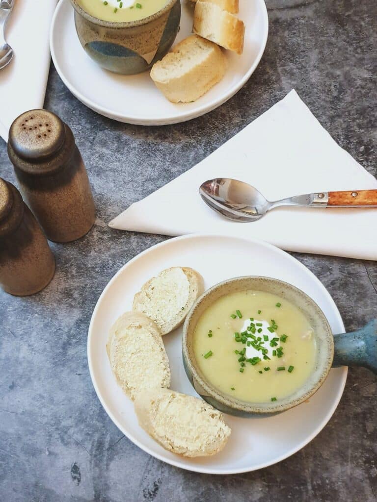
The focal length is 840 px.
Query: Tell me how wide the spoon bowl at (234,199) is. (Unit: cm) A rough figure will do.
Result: Roughly 3 cm.
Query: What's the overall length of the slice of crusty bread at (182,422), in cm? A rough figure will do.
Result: Roughly 8 cm.
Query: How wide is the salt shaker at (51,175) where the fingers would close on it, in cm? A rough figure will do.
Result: Roughly 5 cm.
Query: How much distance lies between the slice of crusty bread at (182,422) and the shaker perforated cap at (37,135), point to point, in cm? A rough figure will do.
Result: Roughly 25 cm.
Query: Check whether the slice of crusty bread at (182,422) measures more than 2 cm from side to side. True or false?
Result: True.
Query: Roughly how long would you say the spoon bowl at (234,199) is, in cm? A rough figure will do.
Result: Roughly 6 cm.
